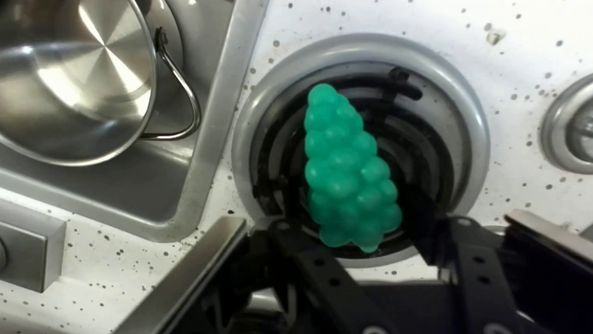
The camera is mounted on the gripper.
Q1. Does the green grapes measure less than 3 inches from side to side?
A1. yes

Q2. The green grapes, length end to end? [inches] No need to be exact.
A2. 3

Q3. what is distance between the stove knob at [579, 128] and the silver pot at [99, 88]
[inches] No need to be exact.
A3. 10

